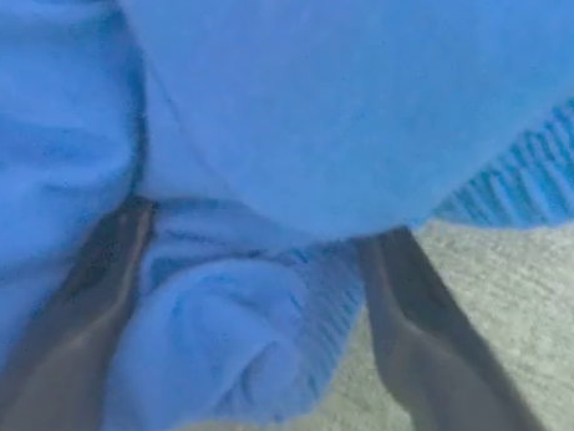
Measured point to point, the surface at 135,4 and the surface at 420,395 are 58 millimeters apart.
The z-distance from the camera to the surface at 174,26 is 68 millimeters.
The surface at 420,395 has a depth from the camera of 80 millimeters.
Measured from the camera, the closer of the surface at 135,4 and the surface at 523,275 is the surface at 135,4.
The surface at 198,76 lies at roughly 69 millimeters from the camera.
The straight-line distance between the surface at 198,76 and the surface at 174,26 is 6 millimeters.
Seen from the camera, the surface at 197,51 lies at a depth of 69 millimeters.
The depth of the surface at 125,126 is 78 millimeters.
